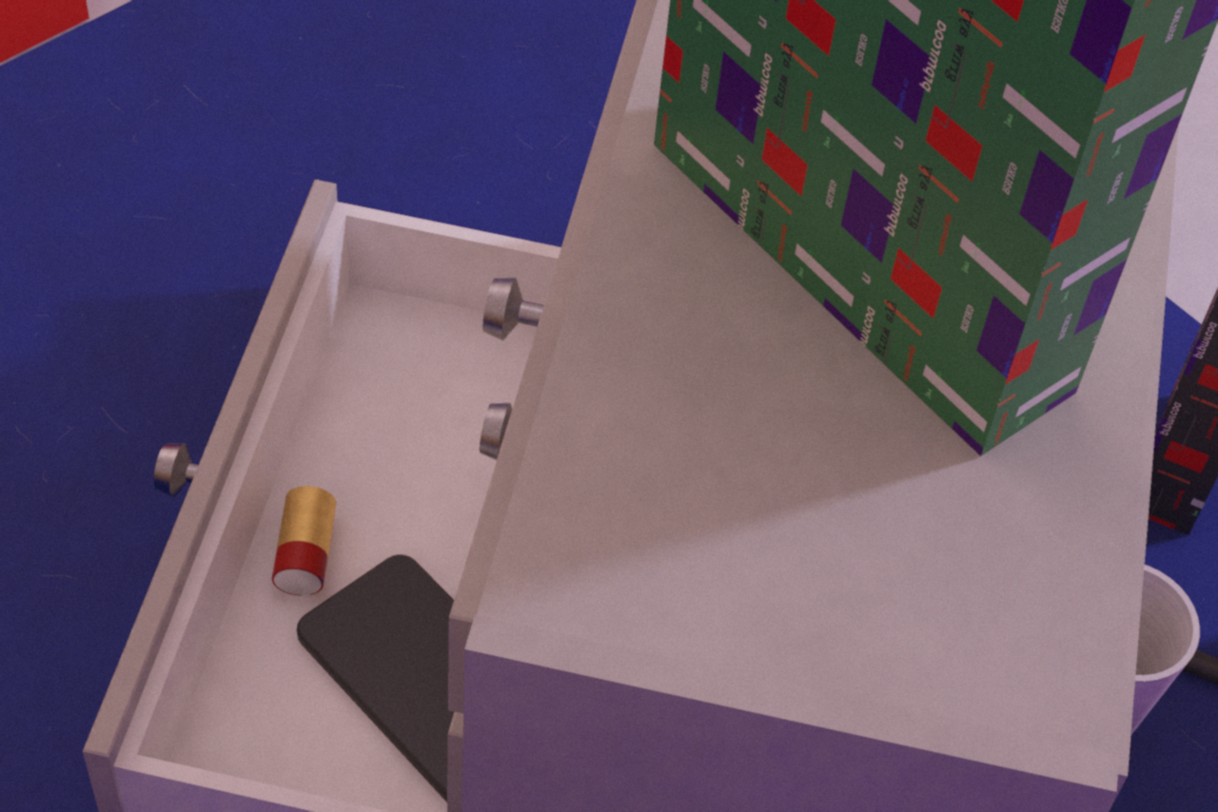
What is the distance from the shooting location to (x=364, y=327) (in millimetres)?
1220

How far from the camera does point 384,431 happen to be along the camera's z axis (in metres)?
1.18

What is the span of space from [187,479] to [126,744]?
162 millimetres

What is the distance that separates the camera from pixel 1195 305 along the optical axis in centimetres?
236.0

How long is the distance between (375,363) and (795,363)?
1.249ft

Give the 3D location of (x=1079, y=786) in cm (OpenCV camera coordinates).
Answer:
(16.5, 13.4, 77.8)

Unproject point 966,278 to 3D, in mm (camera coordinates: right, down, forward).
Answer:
(131, -47, 810)

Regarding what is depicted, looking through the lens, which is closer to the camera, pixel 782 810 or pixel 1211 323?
pixel 782 810

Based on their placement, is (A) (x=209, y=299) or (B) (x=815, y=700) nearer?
(B) (x=815, y=700)

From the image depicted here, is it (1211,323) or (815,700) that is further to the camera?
(1211,323)

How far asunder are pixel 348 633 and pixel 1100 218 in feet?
1.55

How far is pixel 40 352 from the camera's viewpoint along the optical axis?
1218mm

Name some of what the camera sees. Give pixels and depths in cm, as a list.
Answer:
- battery (304, 541): 110.3 cm

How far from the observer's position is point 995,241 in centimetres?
78.5

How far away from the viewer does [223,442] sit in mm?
1082

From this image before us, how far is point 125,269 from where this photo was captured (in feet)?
4.12

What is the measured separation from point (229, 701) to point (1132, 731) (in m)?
0.44

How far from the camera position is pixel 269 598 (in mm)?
1112
